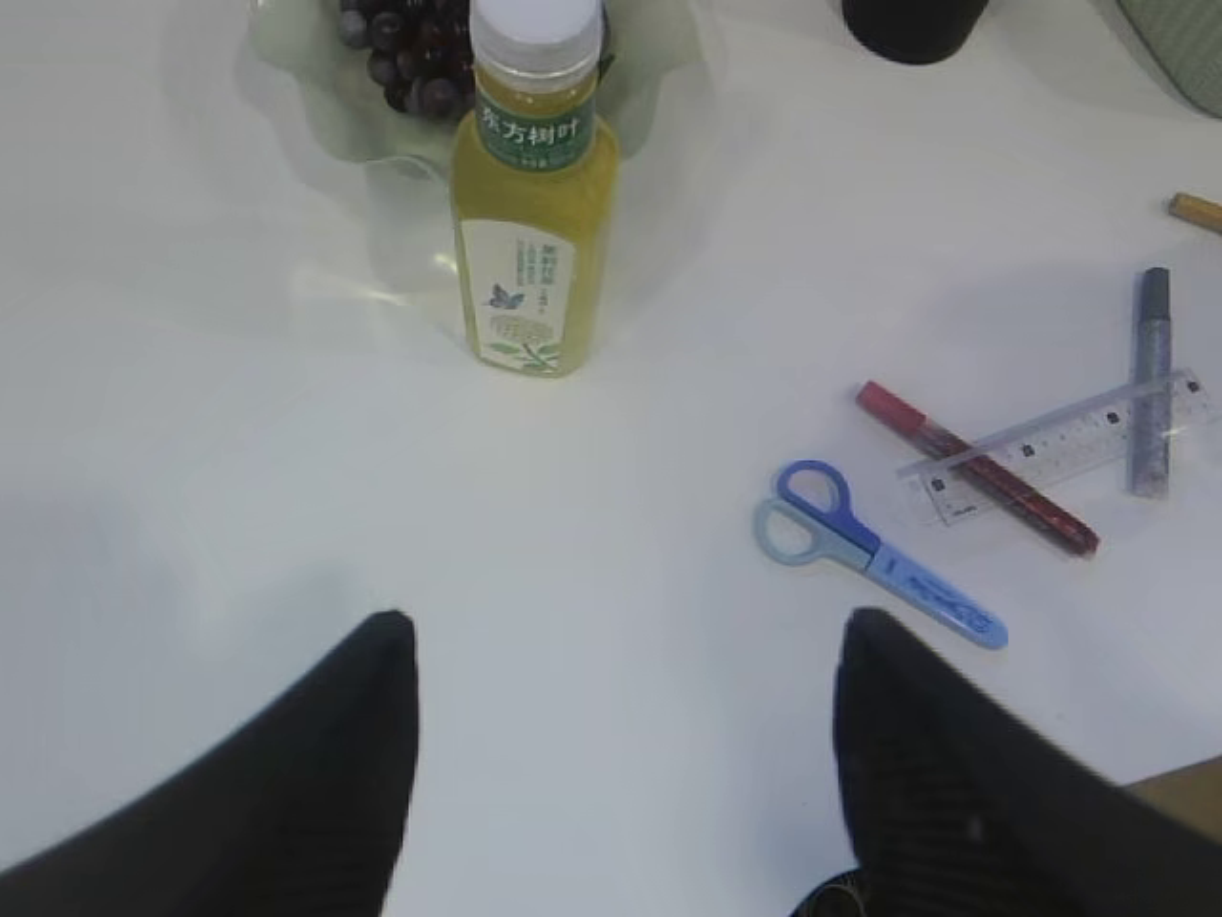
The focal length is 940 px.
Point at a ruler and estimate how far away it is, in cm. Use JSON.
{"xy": [1079, 438], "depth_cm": 46.1}
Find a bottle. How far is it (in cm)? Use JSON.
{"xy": [537, 157], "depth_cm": 31.8}
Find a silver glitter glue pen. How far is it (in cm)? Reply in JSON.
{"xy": [1152, 409], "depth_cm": 46.7}
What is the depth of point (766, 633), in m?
0.422
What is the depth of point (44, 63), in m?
0.503
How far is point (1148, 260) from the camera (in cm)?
51.7
